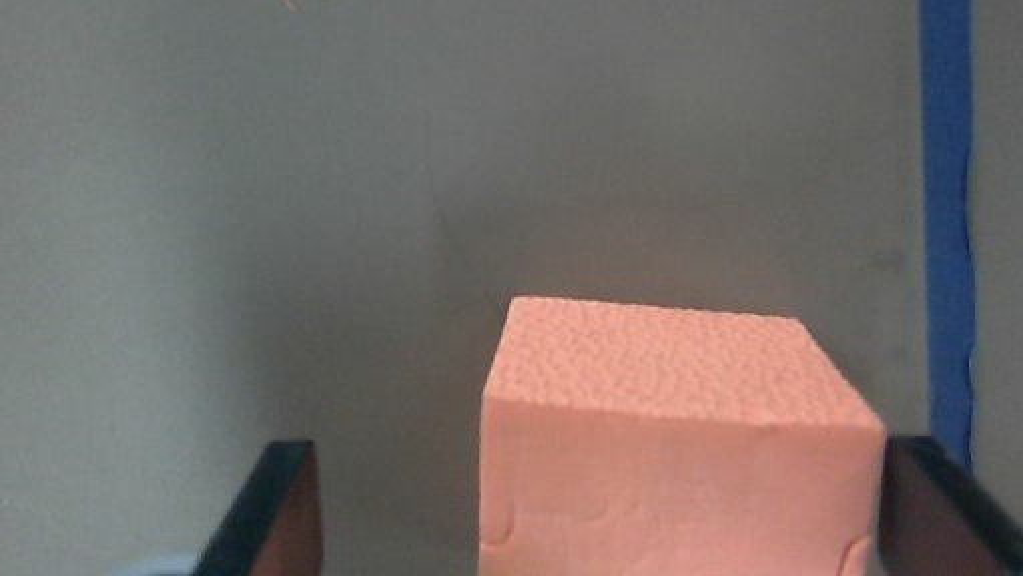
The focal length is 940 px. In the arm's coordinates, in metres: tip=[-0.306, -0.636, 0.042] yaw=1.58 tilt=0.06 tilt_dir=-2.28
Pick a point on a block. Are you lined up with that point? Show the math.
Block: pixel (674, 540)
Going straight down, the gripper lands at: (597, 463)
Gap right in the image ≈ 0.012 m
Gap up in the image ≈ -0.004 m
Image right, in the arm's axes = (cos(yaw), sin(yaw)) = (cos(1.58), sin(1.58)) = (-0.009, 1.000)
Image up, in the arm's axes = (-sin(yaw), cos(yaw)) = (-1.000, -0.009)
Move = gap right * image right + gap up * image up = 0.012 * (-0.009, 1.000) + (-0.004) * (-1.000, -0.009) = (0.004, 0.012) m
New position = tip + move = (-0.306, -0.636) + (0.004, 0.012) = (-0.302, -0.624) m
Length of the move = sqrt(0.004^2 + 0.012^2) = 0.013 m
Lined up (within 0.02 m)? 0.013 < 0.02, so yes
